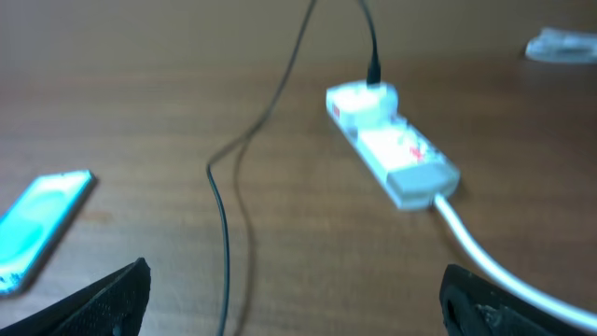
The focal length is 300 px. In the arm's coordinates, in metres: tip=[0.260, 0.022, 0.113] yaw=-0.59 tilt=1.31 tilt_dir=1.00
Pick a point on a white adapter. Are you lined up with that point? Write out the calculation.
White adapter: pixel (415, 173)
Where the gripper would land if lowered straight down: below the picture
Error right in the picture ≈ 0.101 m
Error up in the picture ≈ 0.158 m
Picture right, in the arm's axes = (cos(yaw), sin(yaw)) = (cos(-0.59), sin(-0.59)) = (0.831, -0.556)
Picture up, in the arm's axes = (-sin(yaw), cos(yaw)) = (0.556, 0.831)
Move = error right × picture right + error up × picture up = 0.101 × (0.831, -0.556) + 0.158 × (0.556, 0.831) = (0.172, 0.075) m
New position = tip + move = (0.260, 0.022) + (0.172, 0.075) = (0.432, 0.097) m
Length of the move = √(0.172² + 0.075²) = 0.188 m
Lined up (within 0.02 m)? 0.188 ≥ 0.02, so no
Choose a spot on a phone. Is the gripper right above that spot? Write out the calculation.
Phone: pixel (34, 223)
Where the gripper would land if lowered straight down: below the picture
Error right in the picture ≈ -0.262 m
Error up in the picture ≈ 0.136 m
Picture right, in the arm's axes = (cos(yaw), sin(yaw)) = (cos(-0.59), sin(-0.59)) = (0.831, -0.556)
Picture up, in the arm's axes = (-sin(yaw), cos(yaw)) = (0.556, 0.831)
Move = error right × picture right + error up × picture up = -0.262 × (0.831, -0.556) + 0.136 × (0.556, 0.831) = (-0.142, 0.259) m
New position = tip + move = (0.260, 0.022) + (-0.142, 0.259) = (0.118, 0.281) m
Length of the move = √((-0.142)² + 0.259²) = 0.295 m
Lined up (within 0.02 m)? 0.295 ≥ 0.02, so no
